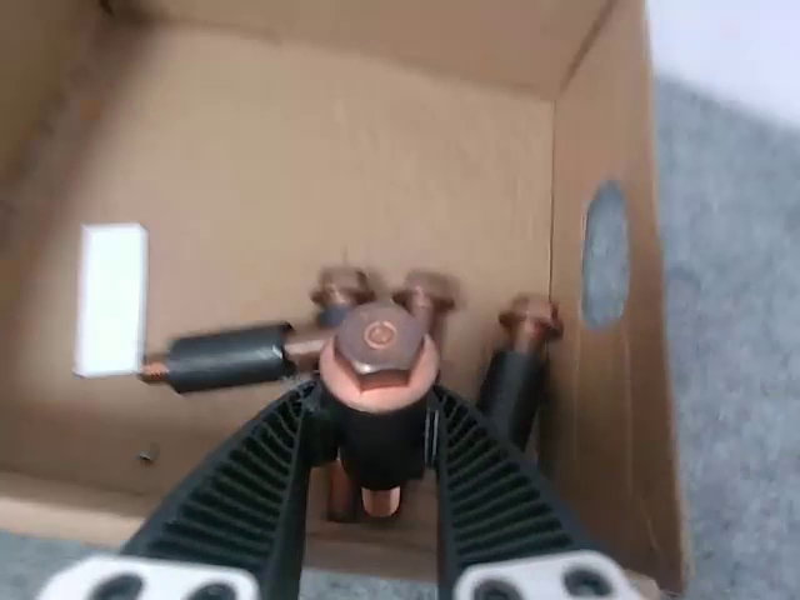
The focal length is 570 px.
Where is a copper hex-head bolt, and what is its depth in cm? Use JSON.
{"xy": [379, 355], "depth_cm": 11.1}
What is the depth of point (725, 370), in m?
0.219
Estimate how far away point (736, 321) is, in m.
0.229
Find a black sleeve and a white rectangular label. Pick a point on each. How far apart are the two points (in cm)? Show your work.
Black sleeve: pixel (375, 445), depth ~ 12.0 cm
White rectangular label: pixel (109, 296), depth ~ 20.8 cm
Difference in the image plane ~ 10.4 cm
Depth difference = 20.8 - 12.0 = 8.8 cm
Straight-line distance = sqrt(difference in the image plane**2 + depth difference**2) = sqrt(10.4**2 + 8.8**2) = 13.6 cm
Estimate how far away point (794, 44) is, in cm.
24.6
